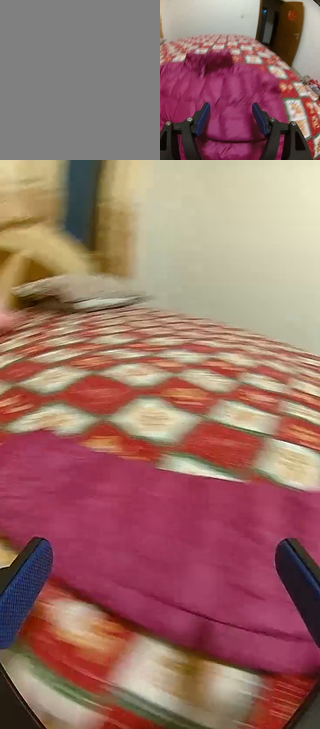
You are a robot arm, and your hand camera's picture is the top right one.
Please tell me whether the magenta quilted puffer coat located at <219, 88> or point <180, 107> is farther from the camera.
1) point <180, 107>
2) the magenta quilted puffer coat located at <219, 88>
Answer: 2)
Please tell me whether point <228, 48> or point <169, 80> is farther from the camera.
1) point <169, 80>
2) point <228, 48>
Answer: 2)
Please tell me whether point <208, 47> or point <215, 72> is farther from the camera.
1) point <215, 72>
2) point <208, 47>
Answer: 2)
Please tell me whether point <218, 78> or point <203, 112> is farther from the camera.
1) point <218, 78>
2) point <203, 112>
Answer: 1)
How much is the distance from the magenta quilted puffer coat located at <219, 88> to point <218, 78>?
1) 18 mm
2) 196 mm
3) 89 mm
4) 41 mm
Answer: 4)
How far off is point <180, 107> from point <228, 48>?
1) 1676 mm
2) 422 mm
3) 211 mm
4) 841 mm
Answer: 2)
